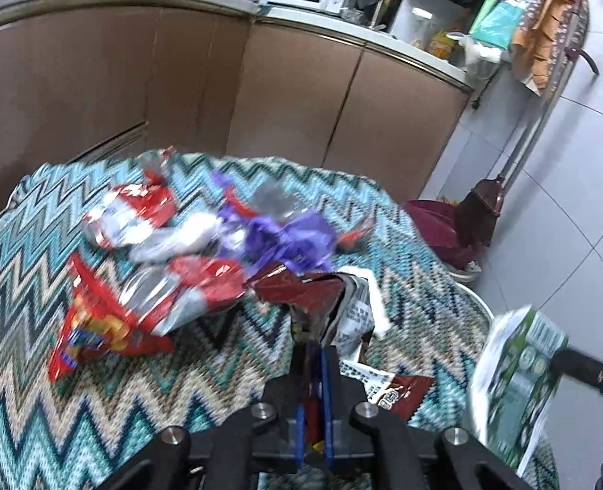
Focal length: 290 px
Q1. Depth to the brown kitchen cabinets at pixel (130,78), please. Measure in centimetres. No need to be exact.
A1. about 48cm

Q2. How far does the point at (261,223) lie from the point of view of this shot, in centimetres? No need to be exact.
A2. about 25cm

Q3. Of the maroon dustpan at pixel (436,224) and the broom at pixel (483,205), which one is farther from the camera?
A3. the maroon dustpan

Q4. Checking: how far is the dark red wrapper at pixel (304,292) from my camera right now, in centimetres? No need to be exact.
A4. about 11cm

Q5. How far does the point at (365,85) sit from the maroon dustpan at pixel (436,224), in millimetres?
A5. about 604mm

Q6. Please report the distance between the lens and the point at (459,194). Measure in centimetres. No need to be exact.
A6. about 97cm

